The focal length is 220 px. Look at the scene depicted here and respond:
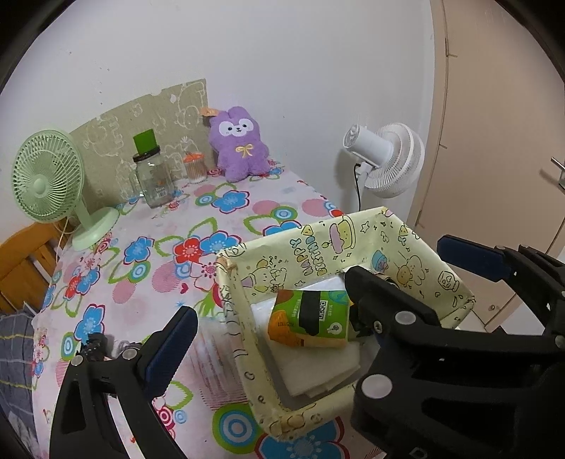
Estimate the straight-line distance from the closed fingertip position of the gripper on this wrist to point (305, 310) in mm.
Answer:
59

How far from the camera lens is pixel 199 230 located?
0.38 m

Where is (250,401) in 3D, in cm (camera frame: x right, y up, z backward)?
(-2.0, -8.9, -10.1)

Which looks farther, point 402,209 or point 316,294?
point 402,209

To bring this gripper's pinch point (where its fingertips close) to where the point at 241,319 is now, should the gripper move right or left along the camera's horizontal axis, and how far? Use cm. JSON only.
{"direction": "left", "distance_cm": 3.3}

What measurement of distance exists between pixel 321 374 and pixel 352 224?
0.15 metres

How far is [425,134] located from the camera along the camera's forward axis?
86.1 cm

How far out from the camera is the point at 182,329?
91 mm

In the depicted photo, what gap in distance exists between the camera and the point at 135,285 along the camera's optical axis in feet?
0.94

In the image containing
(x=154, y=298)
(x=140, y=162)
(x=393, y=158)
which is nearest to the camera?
(x=154, y=298)

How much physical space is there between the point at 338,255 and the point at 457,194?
1.02 meters

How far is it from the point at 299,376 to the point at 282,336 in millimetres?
41

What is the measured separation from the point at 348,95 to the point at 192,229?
0.70 metres

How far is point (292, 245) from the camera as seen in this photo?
20.9 centimetres

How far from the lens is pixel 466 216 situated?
0.79 metres

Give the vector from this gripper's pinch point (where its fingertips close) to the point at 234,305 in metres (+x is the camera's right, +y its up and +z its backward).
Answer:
(-0.037, -0.009, -0.025)

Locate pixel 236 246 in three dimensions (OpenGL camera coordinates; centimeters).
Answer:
(-4.3, 0.0, -19.0)

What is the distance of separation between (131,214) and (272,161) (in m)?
0.42

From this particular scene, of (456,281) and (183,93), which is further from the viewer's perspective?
(183,93)

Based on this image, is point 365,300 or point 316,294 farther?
point 316,294

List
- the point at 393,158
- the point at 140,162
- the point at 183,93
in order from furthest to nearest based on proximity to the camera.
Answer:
the point at 393,158 > the point at 183,93 > the point at 140,162

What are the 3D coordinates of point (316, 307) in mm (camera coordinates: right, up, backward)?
(28, -53, -185)

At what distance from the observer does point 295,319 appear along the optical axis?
0.588 ft

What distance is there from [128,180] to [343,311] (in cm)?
65.5

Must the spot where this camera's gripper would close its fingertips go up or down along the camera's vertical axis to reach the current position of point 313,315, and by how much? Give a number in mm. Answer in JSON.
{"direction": "down", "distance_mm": 23}

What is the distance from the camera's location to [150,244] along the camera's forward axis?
360mm

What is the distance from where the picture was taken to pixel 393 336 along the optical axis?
55 millimetres
